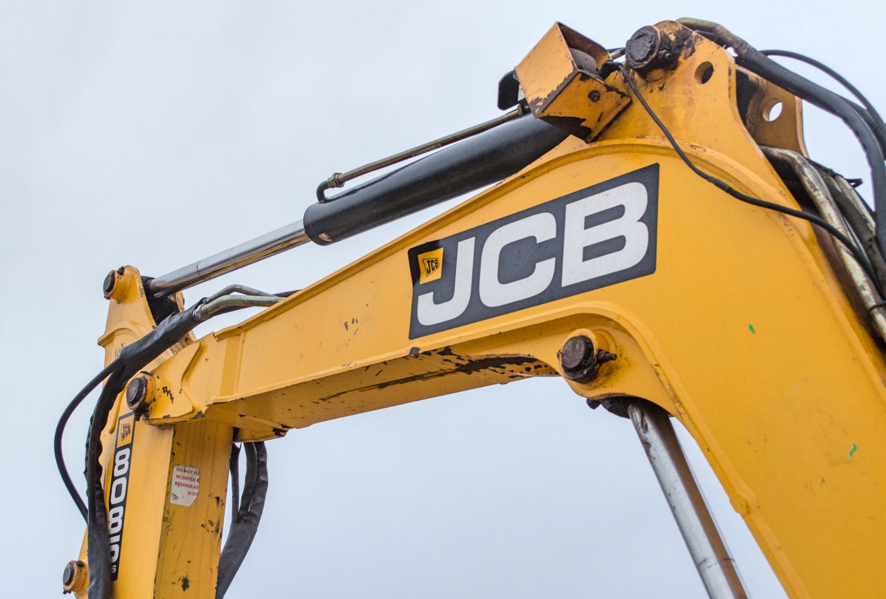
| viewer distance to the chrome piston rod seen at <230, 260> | 10.6 ft |
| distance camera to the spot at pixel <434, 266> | 8.1 ft |
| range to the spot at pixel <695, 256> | 6.8 ft |
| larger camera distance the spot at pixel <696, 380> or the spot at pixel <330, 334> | the spot at pixel <330, 334> |
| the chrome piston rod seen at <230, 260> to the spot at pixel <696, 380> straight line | 5.1 ft |
